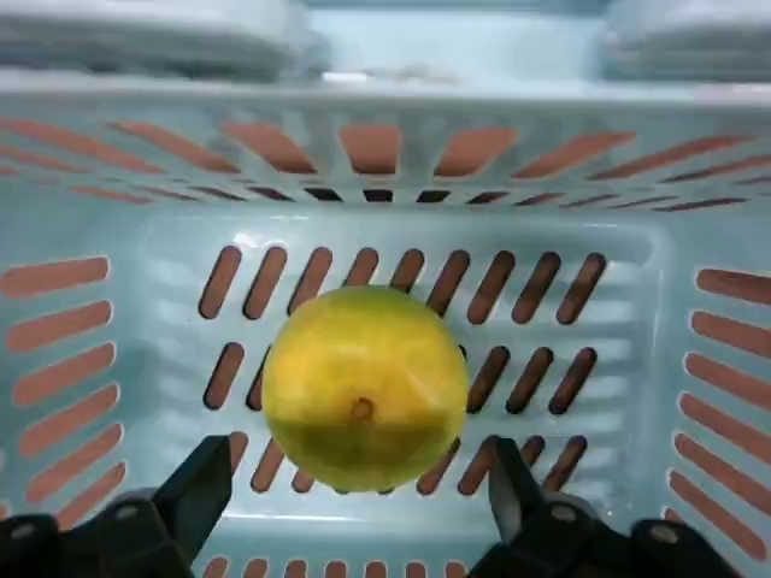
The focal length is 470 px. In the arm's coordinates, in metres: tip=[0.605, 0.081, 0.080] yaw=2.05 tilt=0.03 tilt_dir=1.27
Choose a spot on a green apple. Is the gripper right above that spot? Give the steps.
Green apple: pixel (366, 389)
Where the gripper would land: (364, 430)
Offset right in the picture ≈ 0.001 m
Offset up in the picture ≈ 0.015 m
Picture right, in the arm's axes = (cos(yaw), sin(yaw)) = (cos(2.05), sin(2.05)) = (-0.461, 0.887)
Picture up, in the arm's axes = (-sin(yaw), cos(yaw)) = (-0.887, -0.461)
Move = offset right * picture right + offset up * picture up = 0.001 * (-0.461, 0.887) + 0.015 * (-0.887, -0.461) = (-0.014, -0.006) m
New position = tip + move = (0.605, 0.081) + (-0.014, -0.006) = (0.591, 0.075) m
Distance to move = sqrt((-0.014)^2 + (-0.006)^2) = 0.015 m
Lined up (within 0.02 m)? 0.015 < 0.02, so yes
